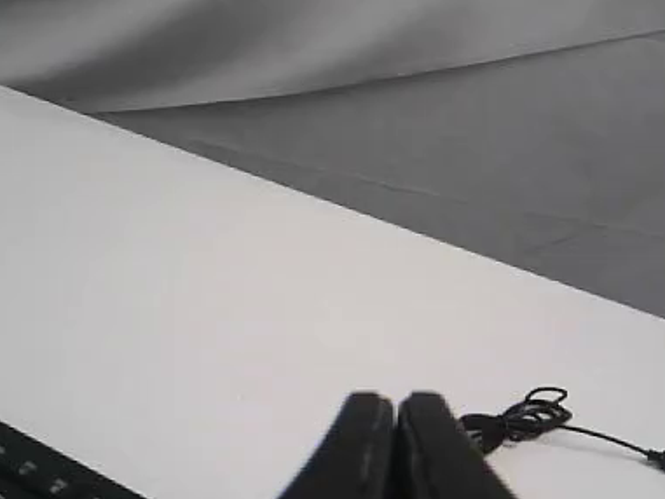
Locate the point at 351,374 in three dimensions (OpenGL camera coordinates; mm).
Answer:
(12, -80, -552)

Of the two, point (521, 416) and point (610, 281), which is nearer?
point (521, 416)

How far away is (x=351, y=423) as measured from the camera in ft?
0.344

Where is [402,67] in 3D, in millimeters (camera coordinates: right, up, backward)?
(99, 257, -1210)

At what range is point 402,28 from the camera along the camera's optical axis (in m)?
1.188

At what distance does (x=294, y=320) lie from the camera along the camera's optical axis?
0.600m

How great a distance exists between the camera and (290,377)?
21.20 inches

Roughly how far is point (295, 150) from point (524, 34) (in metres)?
0.416

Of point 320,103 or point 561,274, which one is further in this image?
point 320,103

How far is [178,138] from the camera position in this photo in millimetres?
1464

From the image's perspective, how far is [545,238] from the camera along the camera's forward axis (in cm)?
120.1

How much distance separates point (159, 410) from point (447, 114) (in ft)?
2.665

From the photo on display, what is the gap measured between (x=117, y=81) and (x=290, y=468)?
1.104 meters

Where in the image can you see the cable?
[559, 419]

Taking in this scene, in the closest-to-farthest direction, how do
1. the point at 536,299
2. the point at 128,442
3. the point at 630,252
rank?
the point at 128,442 < the point at 536,299 < the point at 630,252

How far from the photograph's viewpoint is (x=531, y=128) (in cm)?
115.3

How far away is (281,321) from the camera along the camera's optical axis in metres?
0.596

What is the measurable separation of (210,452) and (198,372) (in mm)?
74
